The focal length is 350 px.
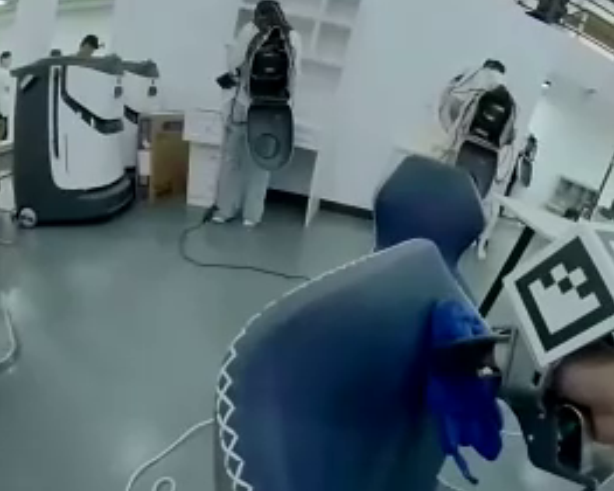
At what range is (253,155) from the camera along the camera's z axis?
8.321ft

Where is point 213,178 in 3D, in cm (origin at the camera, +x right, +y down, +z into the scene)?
(-71.2, -50.8, 295.0)

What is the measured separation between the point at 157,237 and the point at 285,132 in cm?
103.4

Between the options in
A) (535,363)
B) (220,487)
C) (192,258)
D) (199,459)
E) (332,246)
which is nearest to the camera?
(220,487)

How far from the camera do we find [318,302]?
185mm

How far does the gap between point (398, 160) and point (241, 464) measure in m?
3.238

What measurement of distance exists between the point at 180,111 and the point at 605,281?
3.566 m

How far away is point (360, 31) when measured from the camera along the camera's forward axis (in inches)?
112.83

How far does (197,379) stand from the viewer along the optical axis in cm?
126.8

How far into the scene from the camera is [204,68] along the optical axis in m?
3.135

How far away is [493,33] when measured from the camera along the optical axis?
2.768 meters

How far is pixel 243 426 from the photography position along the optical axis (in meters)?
0.137

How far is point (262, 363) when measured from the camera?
0.506 feet

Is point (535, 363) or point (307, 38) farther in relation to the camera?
point (307, 38)

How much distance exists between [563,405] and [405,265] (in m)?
0.156

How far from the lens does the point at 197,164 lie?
2943 mm

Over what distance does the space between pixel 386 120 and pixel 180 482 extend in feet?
9.608

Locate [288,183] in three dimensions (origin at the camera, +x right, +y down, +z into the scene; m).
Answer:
(-0.170, -0.542, 3.373)

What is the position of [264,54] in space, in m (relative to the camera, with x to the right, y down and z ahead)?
(-0.316, -1.176, 2.322)

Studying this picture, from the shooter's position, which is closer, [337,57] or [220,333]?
[220,333]

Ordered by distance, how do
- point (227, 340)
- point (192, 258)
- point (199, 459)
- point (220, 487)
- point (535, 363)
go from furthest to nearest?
point (192, 258) > point (227, 340) > point (199, 459) > point (535, 363) > point (220, 487)

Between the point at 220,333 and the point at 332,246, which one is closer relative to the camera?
the point at 220,333

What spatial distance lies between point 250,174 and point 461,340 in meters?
2.571
